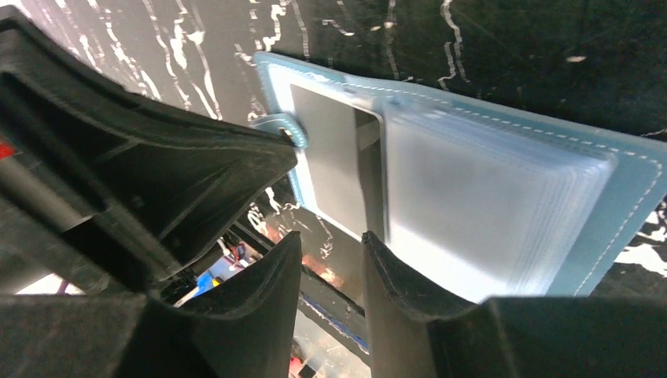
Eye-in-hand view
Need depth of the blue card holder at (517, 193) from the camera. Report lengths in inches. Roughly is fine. About 4 in.
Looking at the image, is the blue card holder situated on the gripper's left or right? Right.
